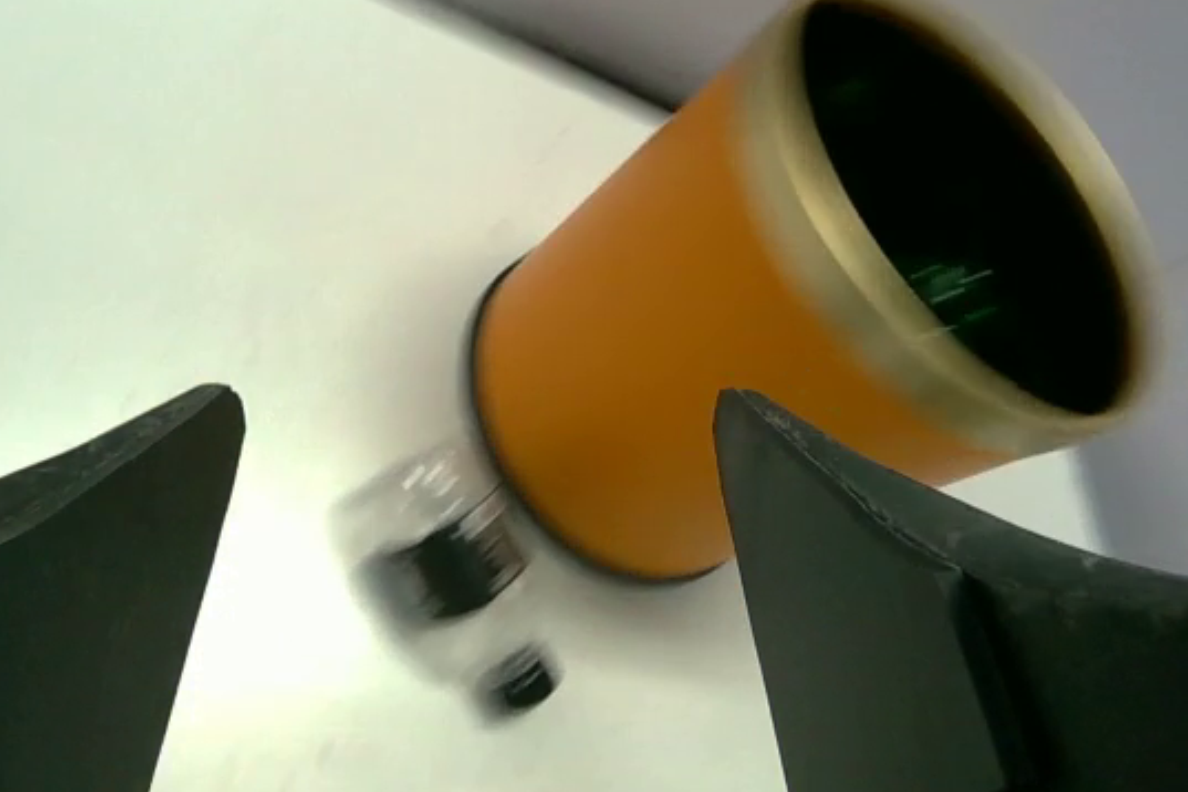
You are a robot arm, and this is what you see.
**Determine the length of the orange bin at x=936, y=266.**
around 343mm

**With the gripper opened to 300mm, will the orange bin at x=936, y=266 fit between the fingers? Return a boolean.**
true

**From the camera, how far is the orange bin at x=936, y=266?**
around 448mm

